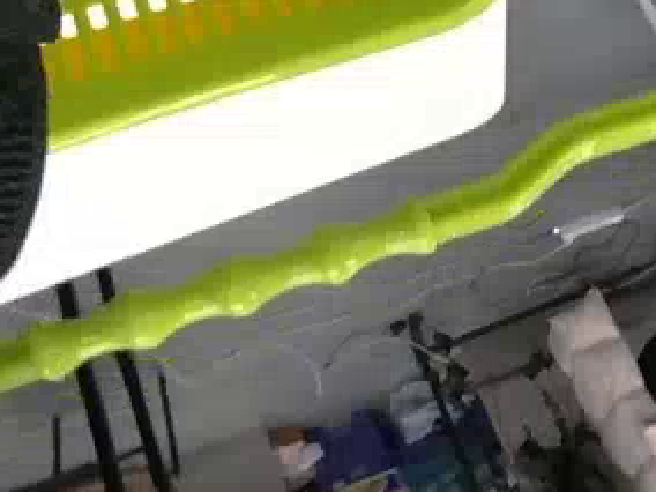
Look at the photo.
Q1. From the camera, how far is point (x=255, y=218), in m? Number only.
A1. 2.401

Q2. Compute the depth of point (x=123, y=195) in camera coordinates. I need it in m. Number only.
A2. 0.804

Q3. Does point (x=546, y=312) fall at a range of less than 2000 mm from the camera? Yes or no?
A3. No.

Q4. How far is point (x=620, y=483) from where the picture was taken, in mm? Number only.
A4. 3279

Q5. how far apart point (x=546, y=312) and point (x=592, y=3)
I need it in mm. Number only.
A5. 1894

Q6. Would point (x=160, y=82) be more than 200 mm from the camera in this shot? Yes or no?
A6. Yes.

